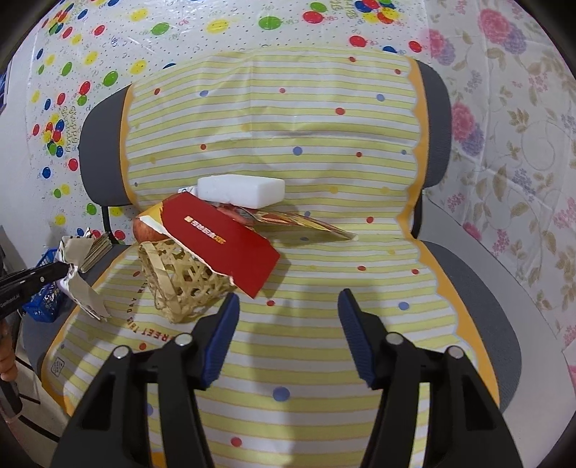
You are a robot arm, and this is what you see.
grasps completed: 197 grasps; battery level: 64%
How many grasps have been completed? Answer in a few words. 197 grasps
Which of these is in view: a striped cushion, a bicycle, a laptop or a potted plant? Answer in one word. Cushion
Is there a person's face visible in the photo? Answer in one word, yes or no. No
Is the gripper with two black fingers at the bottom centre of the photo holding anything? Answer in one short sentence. No, its two fingers are open with nothing between them.
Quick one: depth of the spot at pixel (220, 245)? 22 cm
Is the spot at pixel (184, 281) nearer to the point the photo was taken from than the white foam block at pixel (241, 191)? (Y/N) Y
